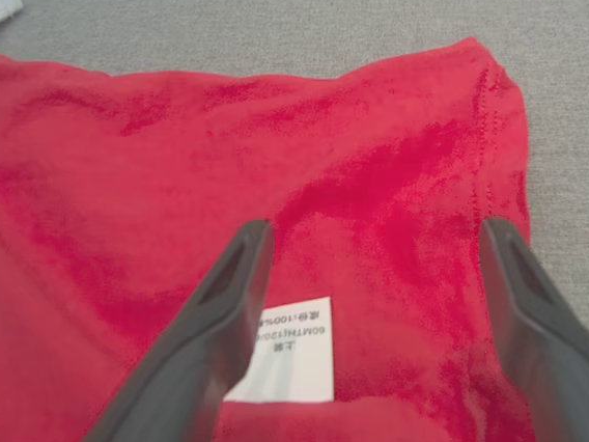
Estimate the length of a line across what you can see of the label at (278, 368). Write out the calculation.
Actual size ≈ 2.5 cm
Opposite edges: (277, 306), (280, 402)
Size in the image = √((280 - 277)² + (402 - 306)²) = 96 px
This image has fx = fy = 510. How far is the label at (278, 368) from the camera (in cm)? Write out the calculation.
Distance = focal length × actual size / size in the image = 510 × 2.5 / 96 = 13.3 cm
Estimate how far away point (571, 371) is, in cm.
6.9
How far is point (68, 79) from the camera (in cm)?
20.4
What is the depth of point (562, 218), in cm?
17.3
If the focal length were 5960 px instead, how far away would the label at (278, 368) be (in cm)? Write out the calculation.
Distance = focal length × actual size / size in the image = 5960 × 2.5 / 96 = 155.2 cm
